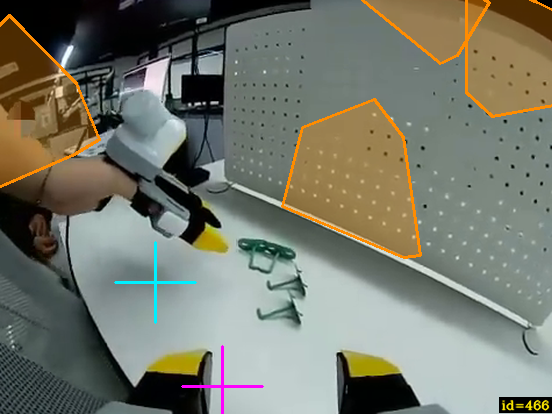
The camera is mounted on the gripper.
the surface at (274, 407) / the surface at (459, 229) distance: 31 cm
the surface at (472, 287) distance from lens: 27 cm
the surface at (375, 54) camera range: 27 cm
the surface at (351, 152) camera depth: 35 cm
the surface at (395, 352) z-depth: 20 cm
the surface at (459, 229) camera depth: 27 cm
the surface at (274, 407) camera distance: 15 cm
